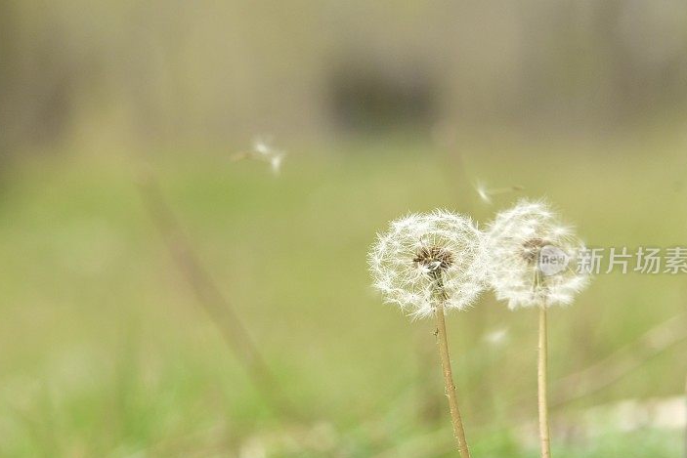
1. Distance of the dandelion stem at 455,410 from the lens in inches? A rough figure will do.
19 inches
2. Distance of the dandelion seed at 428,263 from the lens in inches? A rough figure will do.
19 inches
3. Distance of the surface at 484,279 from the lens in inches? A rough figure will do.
19 inches
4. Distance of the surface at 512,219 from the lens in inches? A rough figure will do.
20 inches
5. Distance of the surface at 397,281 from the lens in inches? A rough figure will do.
20 inches
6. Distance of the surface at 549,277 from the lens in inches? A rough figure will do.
20 inches
